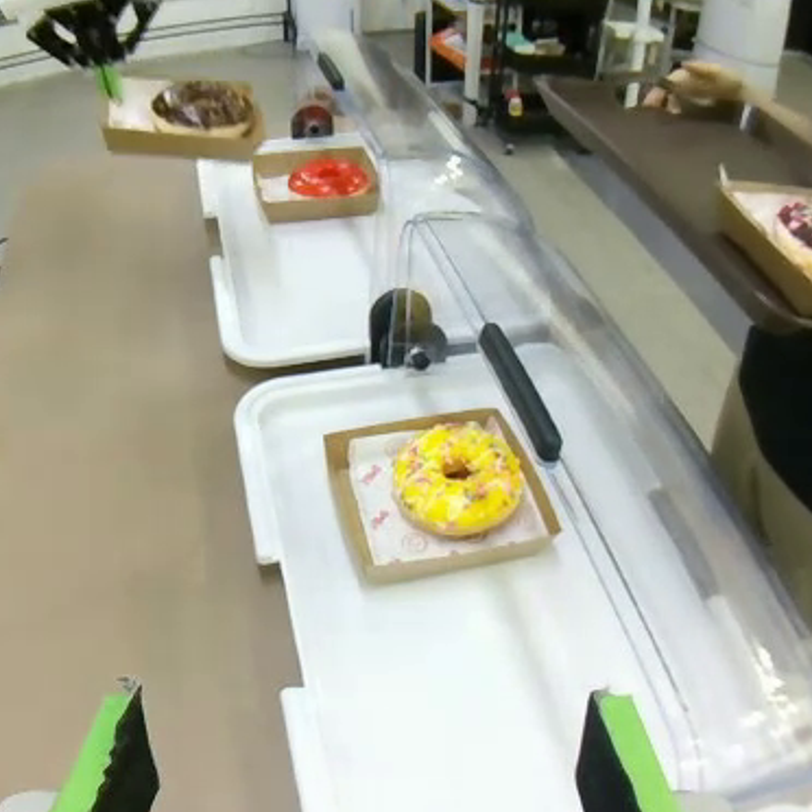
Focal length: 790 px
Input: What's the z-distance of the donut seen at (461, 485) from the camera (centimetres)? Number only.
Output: 55.5
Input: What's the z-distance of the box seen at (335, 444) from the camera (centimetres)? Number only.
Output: 59.5
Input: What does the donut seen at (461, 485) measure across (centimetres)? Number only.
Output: 9.2
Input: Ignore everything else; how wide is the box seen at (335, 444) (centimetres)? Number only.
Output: 14.9
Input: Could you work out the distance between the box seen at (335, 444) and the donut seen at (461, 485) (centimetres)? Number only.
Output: 10.2
